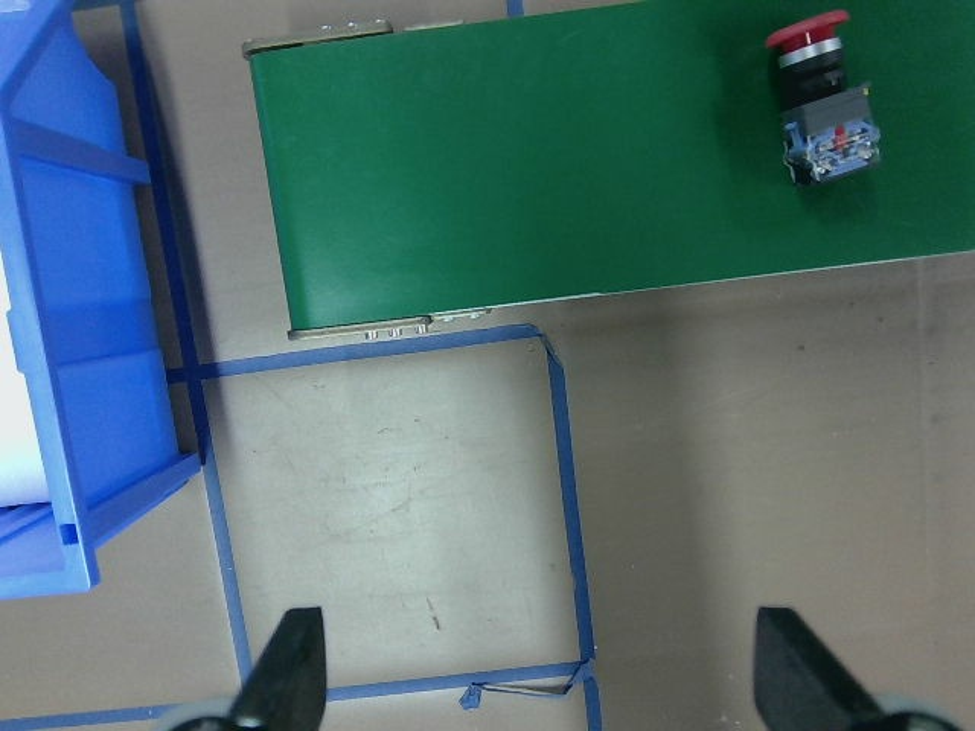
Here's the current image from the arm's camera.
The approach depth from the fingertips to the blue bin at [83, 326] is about 9 in.
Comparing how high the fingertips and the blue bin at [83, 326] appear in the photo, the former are lower.
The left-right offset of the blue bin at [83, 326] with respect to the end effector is 9 in to the left.
